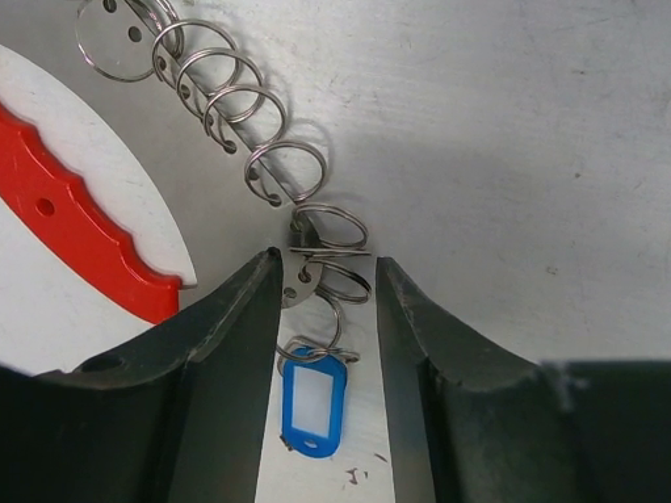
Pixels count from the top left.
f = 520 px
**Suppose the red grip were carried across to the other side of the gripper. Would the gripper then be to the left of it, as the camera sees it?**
Yes

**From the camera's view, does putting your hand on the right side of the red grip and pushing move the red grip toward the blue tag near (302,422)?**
No

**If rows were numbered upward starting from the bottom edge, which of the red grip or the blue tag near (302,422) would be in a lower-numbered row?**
The blue tag

